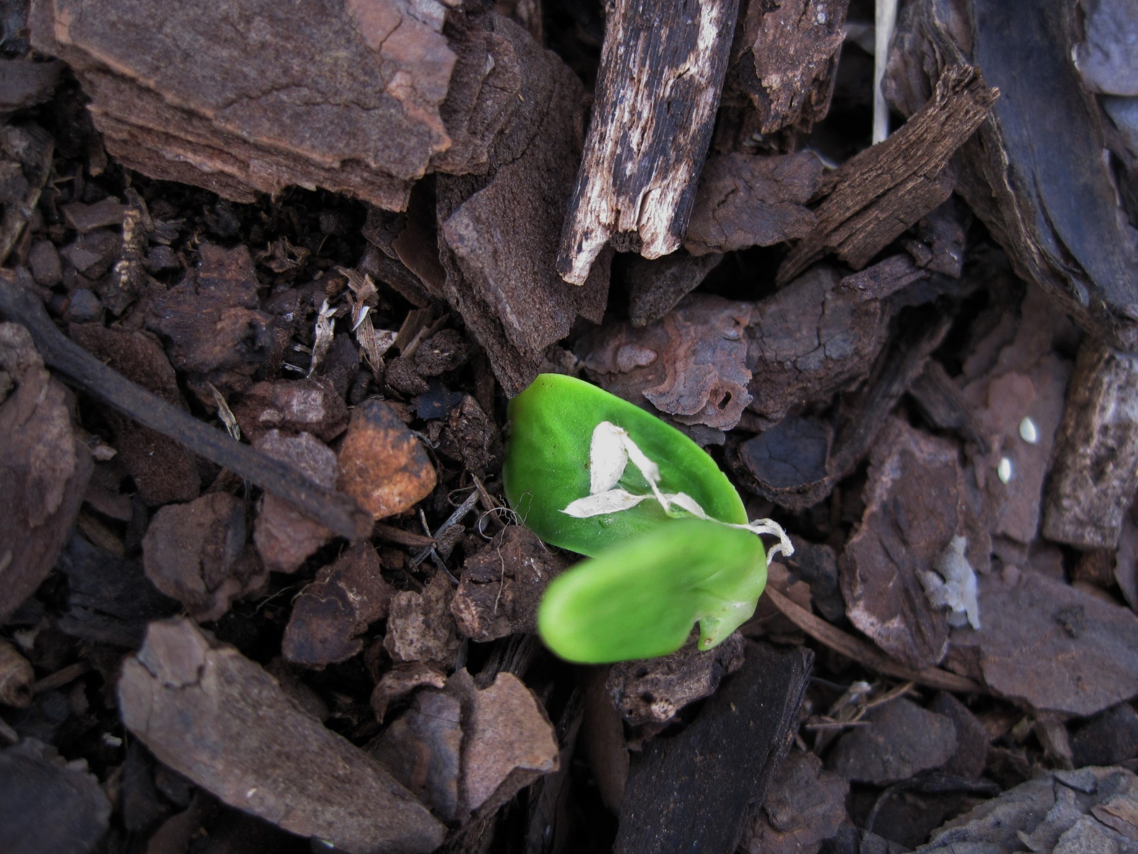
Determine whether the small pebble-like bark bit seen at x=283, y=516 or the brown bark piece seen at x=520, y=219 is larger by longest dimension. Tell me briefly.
bigger is the brown bark piece
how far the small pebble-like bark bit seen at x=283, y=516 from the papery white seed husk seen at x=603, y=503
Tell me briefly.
30 millimetres or so.
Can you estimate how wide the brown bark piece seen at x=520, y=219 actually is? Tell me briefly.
roughly 17 millimetres
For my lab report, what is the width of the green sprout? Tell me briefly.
It's about 23 millimetres across.
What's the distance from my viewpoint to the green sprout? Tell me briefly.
Depth: 85 millimetres.
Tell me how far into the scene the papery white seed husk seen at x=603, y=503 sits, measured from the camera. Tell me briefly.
The papery white seed husk seen at x=603, y=503 sits about 83 millimetres away.
